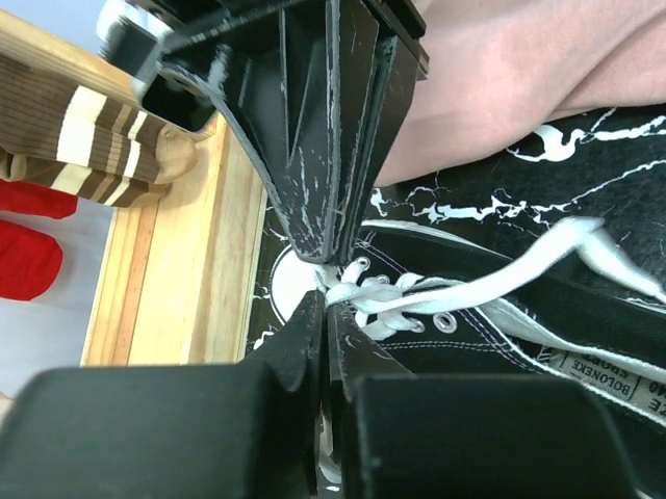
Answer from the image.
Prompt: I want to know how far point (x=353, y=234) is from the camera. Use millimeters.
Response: ~132 millimeters

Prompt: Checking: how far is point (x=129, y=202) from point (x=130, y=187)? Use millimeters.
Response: ~34 millimeters

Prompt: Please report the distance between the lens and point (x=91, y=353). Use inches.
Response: ~17.6 inches

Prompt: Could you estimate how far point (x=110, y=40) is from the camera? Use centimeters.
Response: ~18.6 centimeters

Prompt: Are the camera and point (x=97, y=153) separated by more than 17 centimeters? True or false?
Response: True

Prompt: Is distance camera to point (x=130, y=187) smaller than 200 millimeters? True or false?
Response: False

